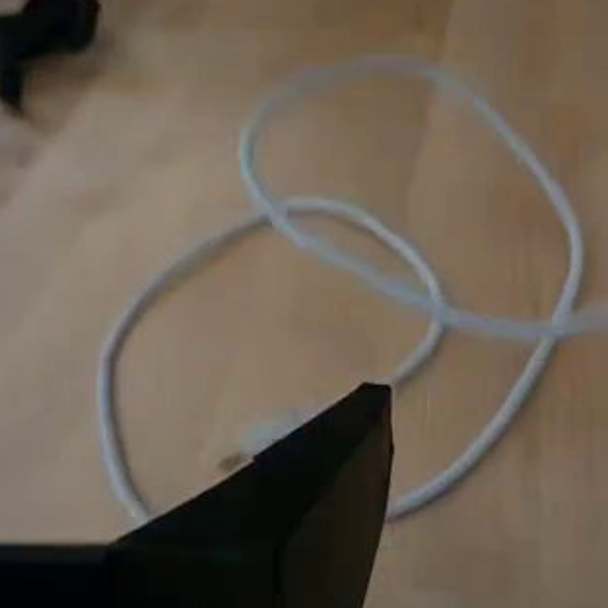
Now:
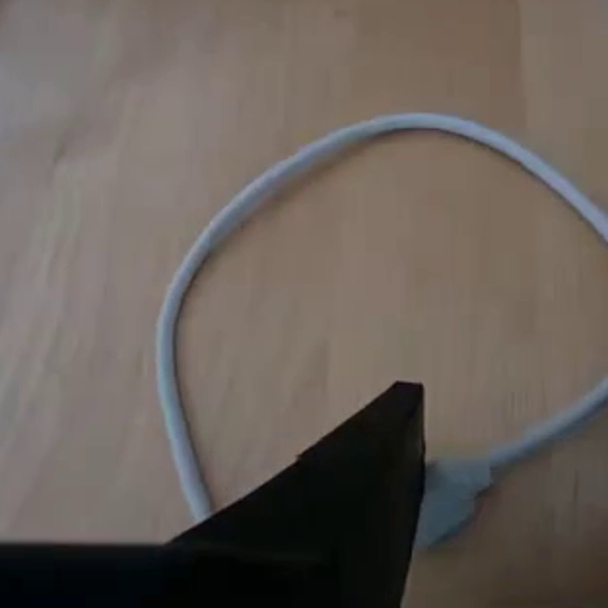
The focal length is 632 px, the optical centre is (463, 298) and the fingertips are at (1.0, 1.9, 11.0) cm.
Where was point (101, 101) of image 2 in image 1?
[124, 179]
